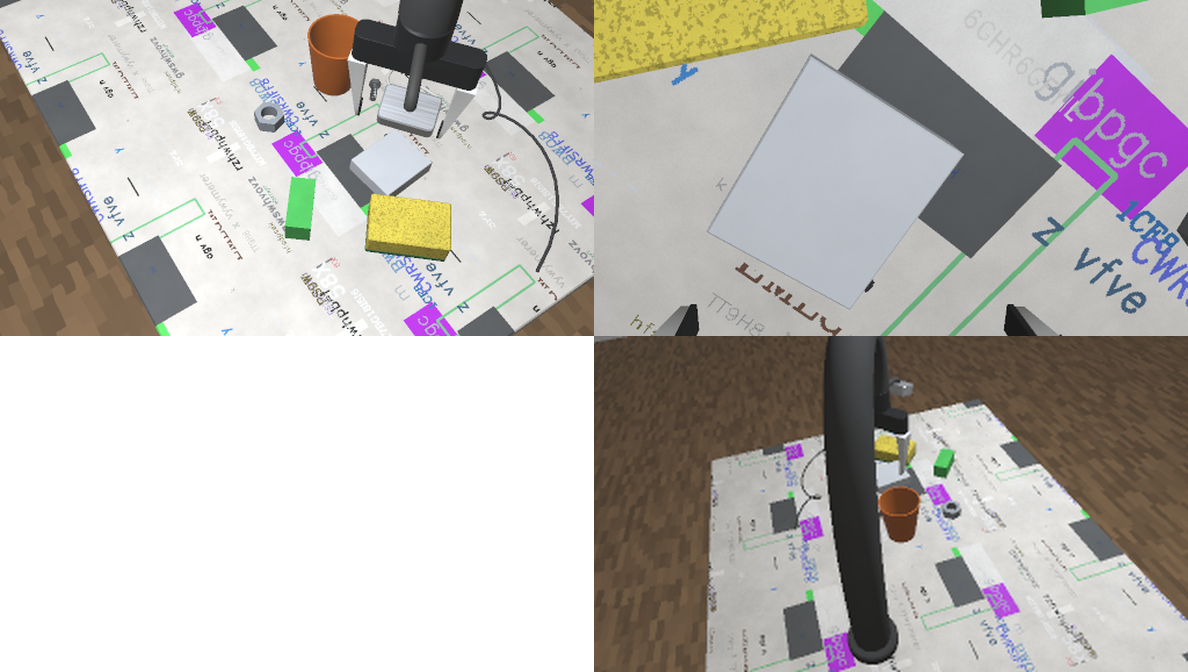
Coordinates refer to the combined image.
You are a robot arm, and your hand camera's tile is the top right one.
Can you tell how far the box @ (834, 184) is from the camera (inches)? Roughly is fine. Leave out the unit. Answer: 8
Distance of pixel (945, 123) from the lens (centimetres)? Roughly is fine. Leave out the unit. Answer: 22
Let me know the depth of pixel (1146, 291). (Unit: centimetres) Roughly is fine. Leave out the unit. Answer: 26
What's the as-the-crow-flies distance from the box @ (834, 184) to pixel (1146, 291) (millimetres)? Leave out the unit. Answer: 175
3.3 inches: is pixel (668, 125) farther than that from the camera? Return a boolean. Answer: true
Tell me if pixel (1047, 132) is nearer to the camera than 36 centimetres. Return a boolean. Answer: true
